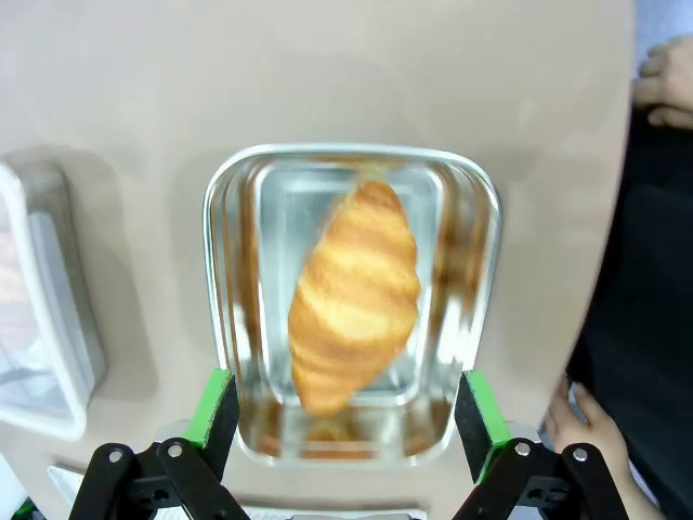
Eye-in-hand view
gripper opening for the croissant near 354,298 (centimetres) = 6.3
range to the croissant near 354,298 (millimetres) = 182
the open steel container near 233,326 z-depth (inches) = 7.6
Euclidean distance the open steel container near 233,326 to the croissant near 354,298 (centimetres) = 6.4
